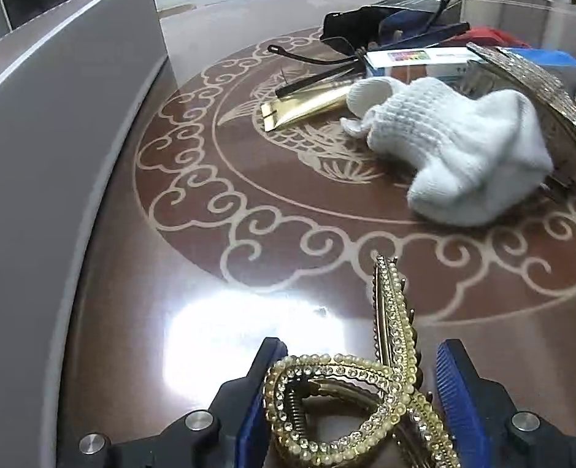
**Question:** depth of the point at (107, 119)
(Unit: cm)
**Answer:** Somewhere near 22 cm.

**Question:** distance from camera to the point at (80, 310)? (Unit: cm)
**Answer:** Close to 16 cm.

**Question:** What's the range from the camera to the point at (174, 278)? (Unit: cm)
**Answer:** Approximately 16 cm.

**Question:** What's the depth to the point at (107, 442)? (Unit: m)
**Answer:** Roughly 0.07 m from the viewpoint.

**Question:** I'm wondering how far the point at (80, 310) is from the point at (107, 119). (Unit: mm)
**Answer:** 126 mm

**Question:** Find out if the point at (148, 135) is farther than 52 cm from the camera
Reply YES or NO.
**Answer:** NO

